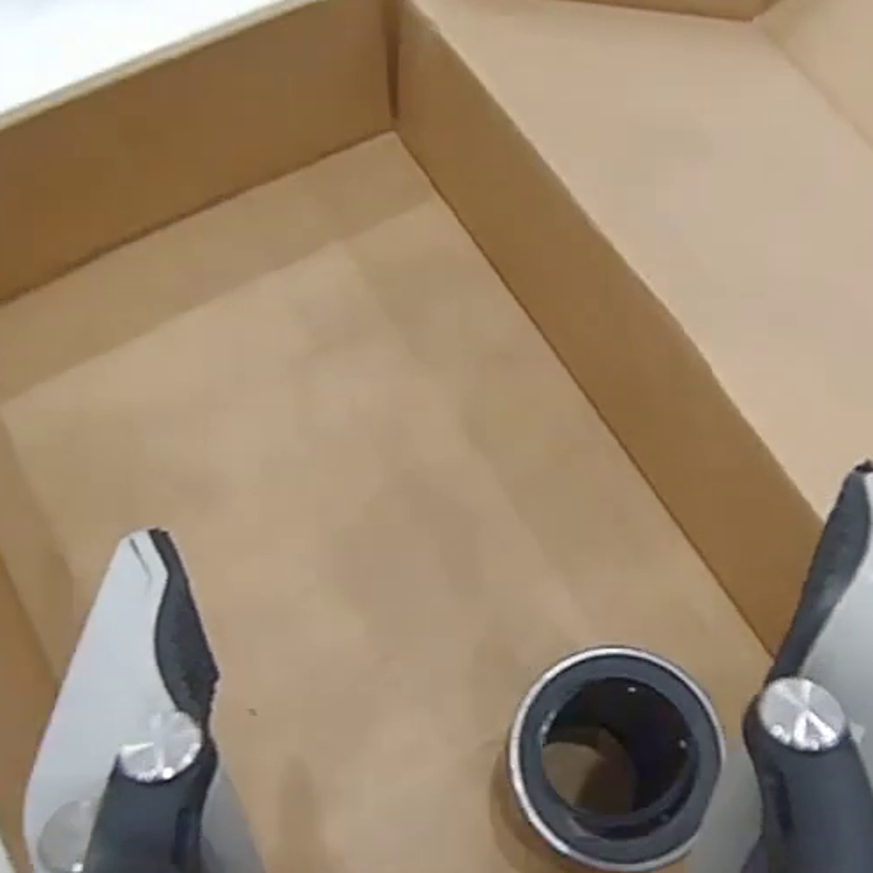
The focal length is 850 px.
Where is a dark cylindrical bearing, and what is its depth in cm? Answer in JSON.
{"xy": [649, 730], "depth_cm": 22.4}
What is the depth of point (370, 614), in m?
0.277
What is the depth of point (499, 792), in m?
0.259
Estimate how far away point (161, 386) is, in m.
0.302
